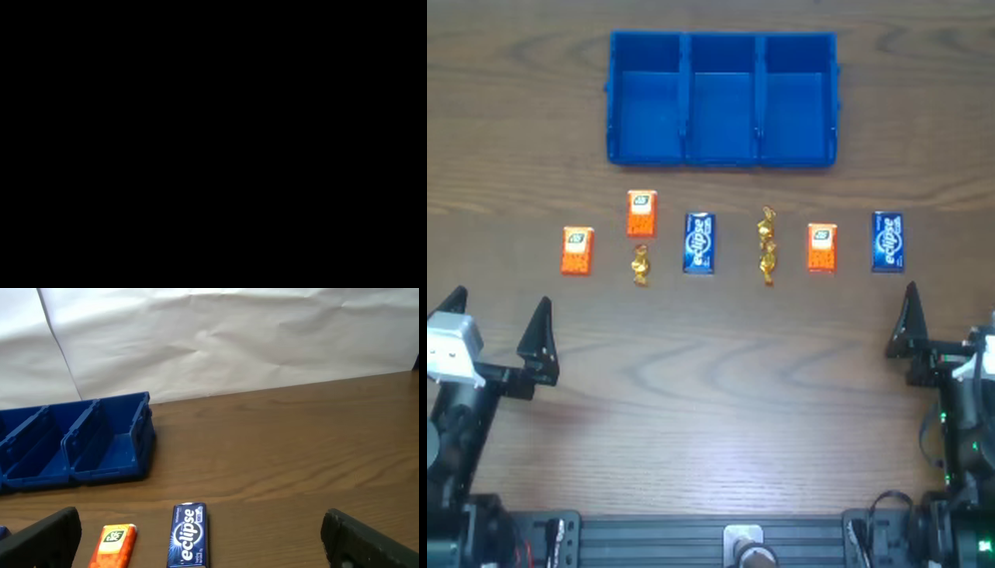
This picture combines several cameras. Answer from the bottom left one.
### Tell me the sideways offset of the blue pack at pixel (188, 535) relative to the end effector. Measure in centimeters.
Left by 1.8 centimeters.

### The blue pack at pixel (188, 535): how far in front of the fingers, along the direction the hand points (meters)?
0.109 meters.

